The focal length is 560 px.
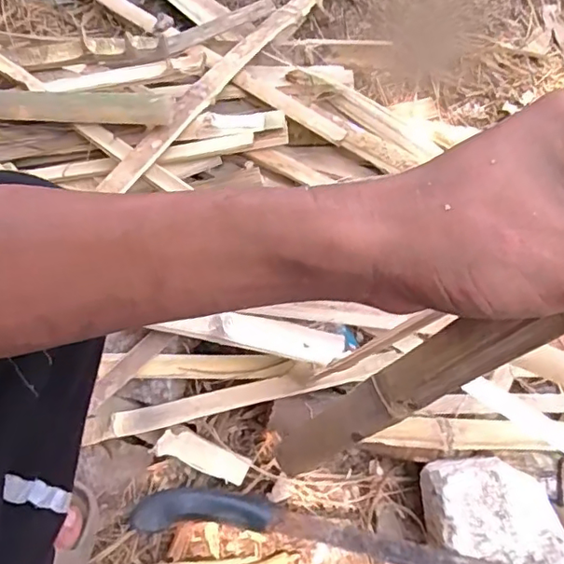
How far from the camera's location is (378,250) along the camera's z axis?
0.185m

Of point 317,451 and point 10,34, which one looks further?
point 10,34

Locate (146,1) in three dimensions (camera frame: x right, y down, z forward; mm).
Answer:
(-177, -367, 681)

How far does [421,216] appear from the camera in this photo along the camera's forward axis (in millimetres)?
181

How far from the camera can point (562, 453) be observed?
0.598 m

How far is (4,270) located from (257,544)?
1.510 feet

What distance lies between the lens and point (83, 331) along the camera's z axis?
0.763 ft

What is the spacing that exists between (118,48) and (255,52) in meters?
0.157

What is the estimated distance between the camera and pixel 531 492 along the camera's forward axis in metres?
0.563

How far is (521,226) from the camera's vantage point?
0.562ft

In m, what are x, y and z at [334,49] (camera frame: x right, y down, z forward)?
(0.062, -0.275, 0.632)

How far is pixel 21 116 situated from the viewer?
0.578m

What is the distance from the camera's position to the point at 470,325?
286 millimetres

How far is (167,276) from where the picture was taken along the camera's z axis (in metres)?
0.208

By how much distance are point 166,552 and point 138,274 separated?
0.449 m

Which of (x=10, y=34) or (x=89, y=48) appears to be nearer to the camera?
(x=89, y=48)

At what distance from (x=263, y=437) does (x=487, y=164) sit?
1.659ft

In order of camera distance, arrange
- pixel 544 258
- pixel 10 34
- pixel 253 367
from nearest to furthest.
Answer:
pixel 544 258 → pixel 253 367 → pixel 10 34

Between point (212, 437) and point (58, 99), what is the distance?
394 mm

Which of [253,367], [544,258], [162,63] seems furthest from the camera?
[253,367]

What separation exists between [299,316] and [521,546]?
281 mm

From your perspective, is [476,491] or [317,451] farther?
[476,491]

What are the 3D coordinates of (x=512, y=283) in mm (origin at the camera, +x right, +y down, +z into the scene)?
(70, 0, 176)
